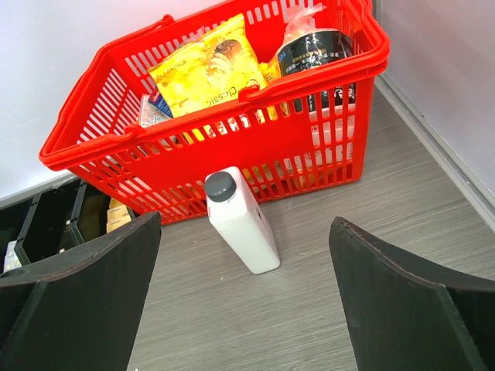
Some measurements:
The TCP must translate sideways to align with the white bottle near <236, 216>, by 11 mm to the left.
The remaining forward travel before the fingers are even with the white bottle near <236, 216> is 107 mm.
